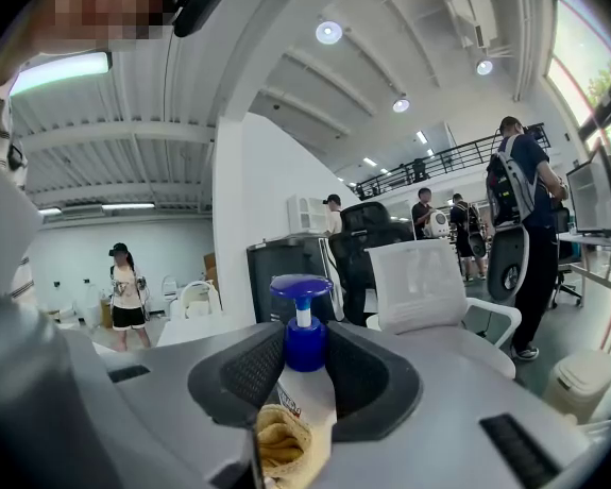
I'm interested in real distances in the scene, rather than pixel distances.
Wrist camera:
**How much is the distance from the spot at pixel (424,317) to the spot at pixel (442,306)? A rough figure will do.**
The segment joining the spot at pixel (424,317) and the spot at pixel (442,306) has a length of 10 cm.

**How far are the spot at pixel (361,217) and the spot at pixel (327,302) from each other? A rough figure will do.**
As the crow flies, the spot at pixel (361,217) to the spot at pixel (327,302) is 72 cm.

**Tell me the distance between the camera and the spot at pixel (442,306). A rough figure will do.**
The spot at pixel (442,306) appears at a camera distance of 61 cm.

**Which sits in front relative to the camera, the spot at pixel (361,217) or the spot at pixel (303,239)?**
Out of the spot at pixel (361,217) and the spot at pixel (303,239), closest to the camera is the spot at pixel (361,217).

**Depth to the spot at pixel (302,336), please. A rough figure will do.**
The camera sees the spot at pixel (302,336) at a depth of 9 cm.

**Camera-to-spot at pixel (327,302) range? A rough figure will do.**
The spot at pixel (327,302) sits 124 cm from the camera.

